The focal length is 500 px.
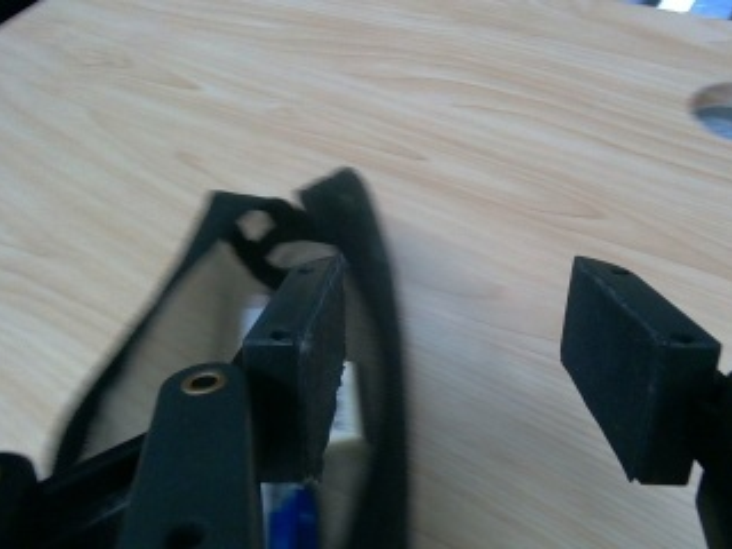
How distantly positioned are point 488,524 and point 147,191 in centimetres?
25.3

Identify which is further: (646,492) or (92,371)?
(92,371)

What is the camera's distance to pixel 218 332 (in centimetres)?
23.2

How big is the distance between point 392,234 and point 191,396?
0.189 meters

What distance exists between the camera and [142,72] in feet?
1.223

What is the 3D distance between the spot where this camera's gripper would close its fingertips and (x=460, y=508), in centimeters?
10.3

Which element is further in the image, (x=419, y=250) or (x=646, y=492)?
(x=419, y=250)

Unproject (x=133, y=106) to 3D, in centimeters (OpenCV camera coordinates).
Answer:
(-15.7, -11.4, 35.0)

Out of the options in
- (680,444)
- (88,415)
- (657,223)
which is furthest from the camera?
(657,223)

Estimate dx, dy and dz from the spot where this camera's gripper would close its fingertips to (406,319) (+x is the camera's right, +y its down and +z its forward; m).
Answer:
(0.000, 0.014, 0.111)

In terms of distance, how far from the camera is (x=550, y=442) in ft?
0.598

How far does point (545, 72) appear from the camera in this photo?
29.7 centimetres

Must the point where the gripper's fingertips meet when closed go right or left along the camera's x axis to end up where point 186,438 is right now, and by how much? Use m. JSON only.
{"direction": "left", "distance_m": 0.039}

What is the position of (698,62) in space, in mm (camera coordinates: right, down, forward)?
(198, -126, 279)

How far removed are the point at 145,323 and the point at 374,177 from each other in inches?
6.00

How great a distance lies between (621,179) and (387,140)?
0.422 feet

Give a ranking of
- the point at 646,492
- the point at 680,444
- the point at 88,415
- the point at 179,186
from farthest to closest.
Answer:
the point at 179,186 > the point at 646,492 > the point at 88,415 > the point at 680,444

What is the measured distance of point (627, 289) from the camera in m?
0.086

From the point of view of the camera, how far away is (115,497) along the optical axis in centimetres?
6.9

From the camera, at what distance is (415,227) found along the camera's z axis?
0.819 feet

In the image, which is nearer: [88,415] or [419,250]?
[88,415]

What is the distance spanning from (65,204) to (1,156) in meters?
0.080

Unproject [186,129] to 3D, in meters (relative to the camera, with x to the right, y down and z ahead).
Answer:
(-0.114, -0.093, 0.326)

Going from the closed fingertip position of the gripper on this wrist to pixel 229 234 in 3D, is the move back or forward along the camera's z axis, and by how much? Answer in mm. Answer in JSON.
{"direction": "forward", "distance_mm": 73}

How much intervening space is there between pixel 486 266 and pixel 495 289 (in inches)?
0.51

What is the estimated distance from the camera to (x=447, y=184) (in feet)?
0.859

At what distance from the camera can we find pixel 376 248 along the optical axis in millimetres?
174
